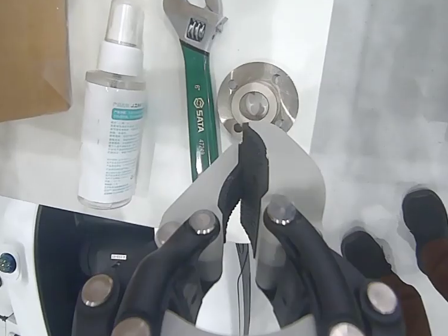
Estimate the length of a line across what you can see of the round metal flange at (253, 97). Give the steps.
Real size ~ 5.6 cm
Endpoints: (217, 100), (297, 94)
Size in pixels = sqrt((297 - 217)**2 + (100 - 94)**2) = 80 px
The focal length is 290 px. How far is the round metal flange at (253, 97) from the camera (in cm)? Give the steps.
Distance = focal length * real size / size in pixels = 290 * 5.6 / 80 = 20.3 cm
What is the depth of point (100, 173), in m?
0.20
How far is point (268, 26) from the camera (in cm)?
18.9
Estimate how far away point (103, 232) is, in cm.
68.8
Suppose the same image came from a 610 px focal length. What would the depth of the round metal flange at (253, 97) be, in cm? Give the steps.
Distance = focal length * real size / size in pixels = 610 * 5.6 / 80 = 42.7 cm
